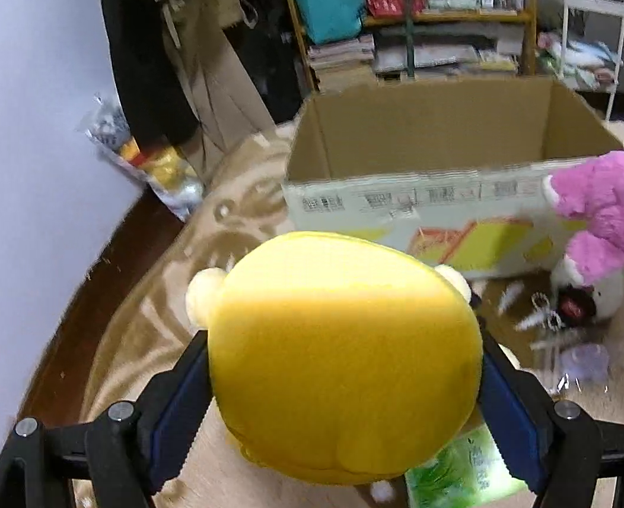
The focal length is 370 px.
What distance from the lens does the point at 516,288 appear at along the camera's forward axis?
26.4cm

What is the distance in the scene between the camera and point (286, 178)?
0.232 metres

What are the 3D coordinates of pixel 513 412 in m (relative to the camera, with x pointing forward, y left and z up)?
(0.071, -0.047, -0.038)

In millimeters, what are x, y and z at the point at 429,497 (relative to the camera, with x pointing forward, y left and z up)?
(167, -63, -140)

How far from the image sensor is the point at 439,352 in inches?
3.67

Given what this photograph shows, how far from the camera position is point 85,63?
83.2cm

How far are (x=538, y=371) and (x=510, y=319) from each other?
0.048 meters

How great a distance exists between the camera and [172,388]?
0.274 ft

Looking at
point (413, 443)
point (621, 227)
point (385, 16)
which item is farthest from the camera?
point (385, 16)

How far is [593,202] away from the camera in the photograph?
134 millimetres

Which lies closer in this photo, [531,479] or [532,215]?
[531,479]

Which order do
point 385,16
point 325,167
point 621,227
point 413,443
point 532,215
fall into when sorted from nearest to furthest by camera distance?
point 413,443
point 621,227
point 532,215
point 325,167
point 385,16

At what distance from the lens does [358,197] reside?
220 millimetres

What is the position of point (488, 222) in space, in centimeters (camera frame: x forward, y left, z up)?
(22.4, -11.8, 2.0)

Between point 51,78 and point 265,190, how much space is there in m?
0.852

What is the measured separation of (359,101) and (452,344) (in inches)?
10.86

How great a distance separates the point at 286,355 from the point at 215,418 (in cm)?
20.4

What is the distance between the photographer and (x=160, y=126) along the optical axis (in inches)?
35.65

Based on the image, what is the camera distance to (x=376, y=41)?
0.928 metres

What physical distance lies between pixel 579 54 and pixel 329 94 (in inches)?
33.54

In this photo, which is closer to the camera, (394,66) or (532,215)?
(532,215)

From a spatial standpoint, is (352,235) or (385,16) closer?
(352,235)

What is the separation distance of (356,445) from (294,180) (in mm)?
188
